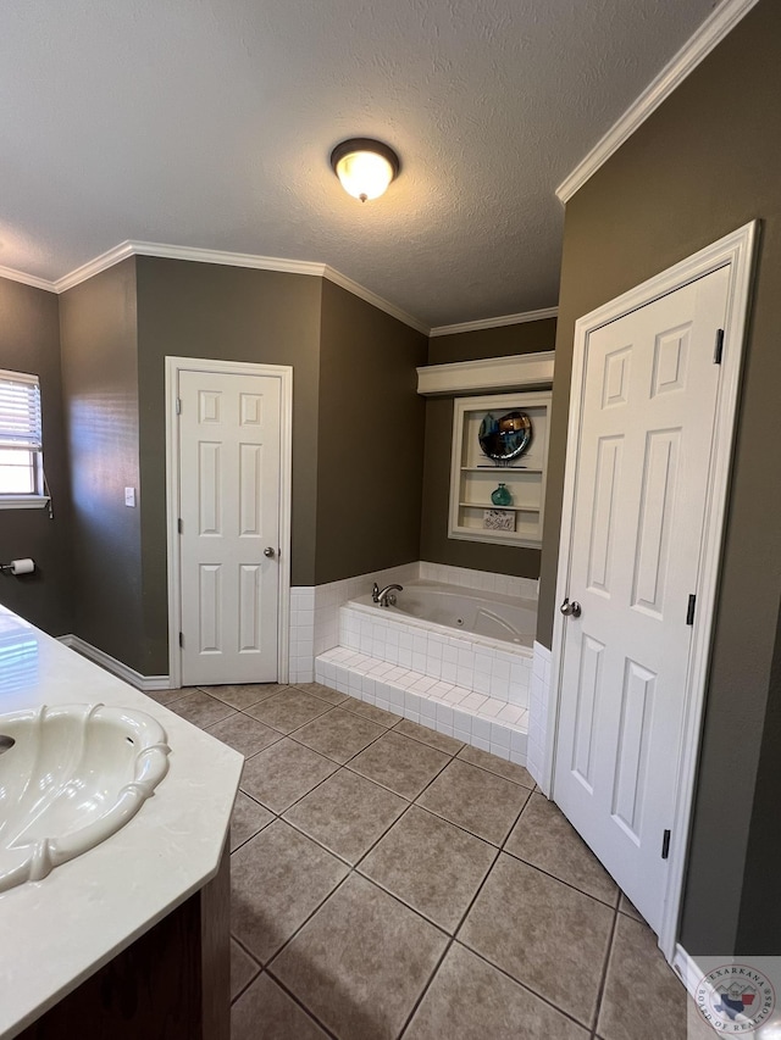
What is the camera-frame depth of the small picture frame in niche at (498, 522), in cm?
364.5
